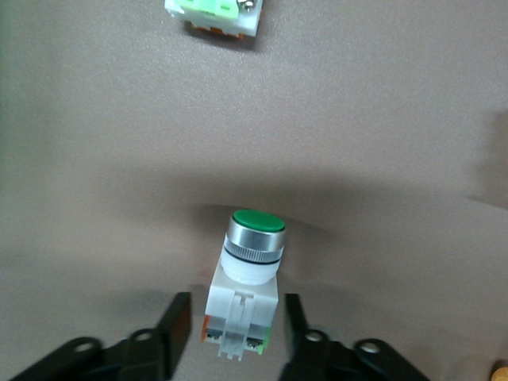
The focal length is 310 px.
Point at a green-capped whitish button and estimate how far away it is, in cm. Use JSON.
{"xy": [256, 220], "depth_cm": 14.5}
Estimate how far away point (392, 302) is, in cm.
16.9
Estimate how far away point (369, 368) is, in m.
0.097
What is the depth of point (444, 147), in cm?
15.0
